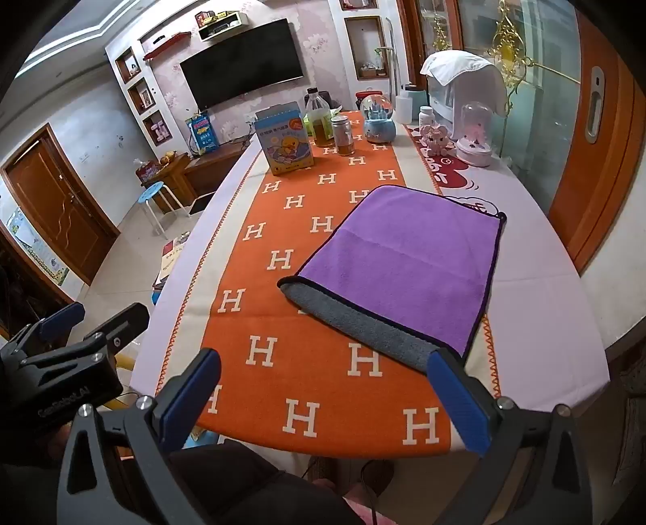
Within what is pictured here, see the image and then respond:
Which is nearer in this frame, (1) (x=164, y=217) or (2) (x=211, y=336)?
(2) (x=211, y=336)

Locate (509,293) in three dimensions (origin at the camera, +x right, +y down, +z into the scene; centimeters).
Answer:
(29.1, 2.5, 30.8)

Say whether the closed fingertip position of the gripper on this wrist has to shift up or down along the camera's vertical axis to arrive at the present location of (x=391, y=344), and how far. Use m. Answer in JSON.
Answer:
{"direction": "down", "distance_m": 0.048}

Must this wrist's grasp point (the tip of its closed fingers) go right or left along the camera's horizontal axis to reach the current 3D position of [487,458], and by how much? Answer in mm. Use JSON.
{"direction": "right", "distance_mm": 46}

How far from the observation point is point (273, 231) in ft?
1.644

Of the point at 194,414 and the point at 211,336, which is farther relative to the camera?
the point at 211,336

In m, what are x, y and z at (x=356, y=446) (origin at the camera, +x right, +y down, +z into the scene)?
(0.038, 0.200, 0.241)

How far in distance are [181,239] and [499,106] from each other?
1237 mm

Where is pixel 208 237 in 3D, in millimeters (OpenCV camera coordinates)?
(-277, -97, 545)

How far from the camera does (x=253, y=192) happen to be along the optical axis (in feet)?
2.046

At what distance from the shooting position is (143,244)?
2122 mm

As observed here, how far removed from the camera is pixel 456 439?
0.216m

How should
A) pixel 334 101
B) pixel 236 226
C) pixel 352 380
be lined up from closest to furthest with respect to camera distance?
pixel 352 380 < pixel 236 226 < pixel 334 101

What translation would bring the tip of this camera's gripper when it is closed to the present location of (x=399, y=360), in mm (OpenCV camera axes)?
(94, 67, 160)

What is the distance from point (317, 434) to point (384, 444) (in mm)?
82

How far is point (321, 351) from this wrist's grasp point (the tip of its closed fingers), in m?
0.208

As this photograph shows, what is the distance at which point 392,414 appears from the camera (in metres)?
0.257

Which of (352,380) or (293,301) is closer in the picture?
(352,380)

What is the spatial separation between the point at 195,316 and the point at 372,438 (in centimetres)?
35.8

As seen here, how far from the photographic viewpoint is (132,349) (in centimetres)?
128.6

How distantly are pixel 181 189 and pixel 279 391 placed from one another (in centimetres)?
255.2

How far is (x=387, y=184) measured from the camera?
1.687 feet

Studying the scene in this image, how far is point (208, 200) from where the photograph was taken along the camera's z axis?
2.231 meters

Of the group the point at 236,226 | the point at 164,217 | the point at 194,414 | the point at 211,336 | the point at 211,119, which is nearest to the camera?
the point at 194,414

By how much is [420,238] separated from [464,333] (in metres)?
0.182

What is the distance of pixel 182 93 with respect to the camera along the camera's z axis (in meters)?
1.681

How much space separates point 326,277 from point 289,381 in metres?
0.170
